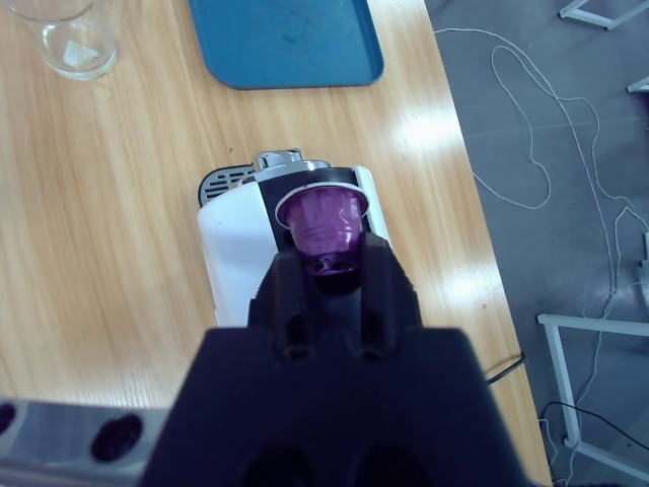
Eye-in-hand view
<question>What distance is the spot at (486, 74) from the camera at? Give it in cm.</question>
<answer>168 centimetres.</answer>
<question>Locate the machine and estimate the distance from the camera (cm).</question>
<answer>(243, 263), 14 centimetres</answer>
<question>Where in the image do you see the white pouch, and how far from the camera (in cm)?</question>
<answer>I don't see a white pouch.</answer>
